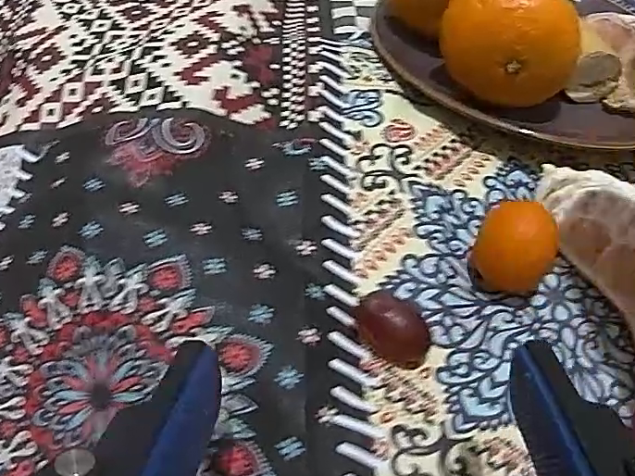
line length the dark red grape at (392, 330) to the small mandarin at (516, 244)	54 mm
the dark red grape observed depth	177 mm
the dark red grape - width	27 mm
